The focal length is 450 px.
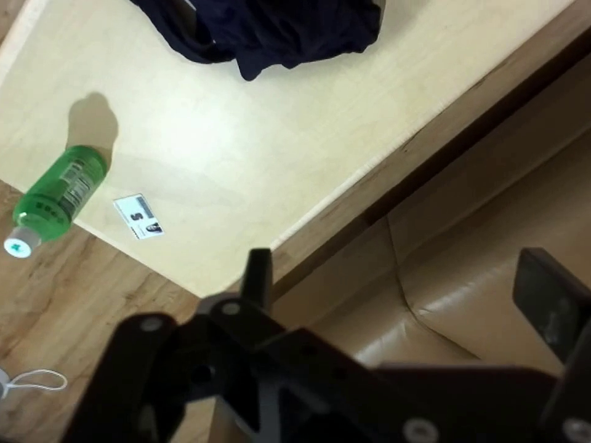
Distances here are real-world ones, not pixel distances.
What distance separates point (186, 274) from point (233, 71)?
1.344ft

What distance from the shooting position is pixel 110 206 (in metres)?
0.78

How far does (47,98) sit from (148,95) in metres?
0.14

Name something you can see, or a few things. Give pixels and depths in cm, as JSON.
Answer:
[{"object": "green bottle", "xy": [60, 191], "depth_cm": 61.3}, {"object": "card", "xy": [138, 216], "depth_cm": 78.8}]

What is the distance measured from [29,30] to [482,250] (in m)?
0.80

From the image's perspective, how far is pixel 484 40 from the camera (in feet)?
1.94

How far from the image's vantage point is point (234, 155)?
2.323ft

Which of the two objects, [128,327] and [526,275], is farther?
[526,275]

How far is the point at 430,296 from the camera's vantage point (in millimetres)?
906

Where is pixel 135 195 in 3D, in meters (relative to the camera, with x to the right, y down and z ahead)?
(-0.266, -0.043, 0.761)

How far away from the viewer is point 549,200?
777 mm

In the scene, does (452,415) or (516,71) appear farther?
(516,71)

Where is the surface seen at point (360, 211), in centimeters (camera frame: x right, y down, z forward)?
(19.3, -2.8, 133.2)

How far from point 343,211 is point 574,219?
0.68m

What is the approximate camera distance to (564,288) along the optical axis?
5.00 inches

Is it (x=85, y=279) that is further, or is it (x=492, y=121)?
(x=85, y=279)

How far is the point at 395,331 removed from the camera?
0.96 m

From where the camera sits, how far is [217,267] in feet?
2.81
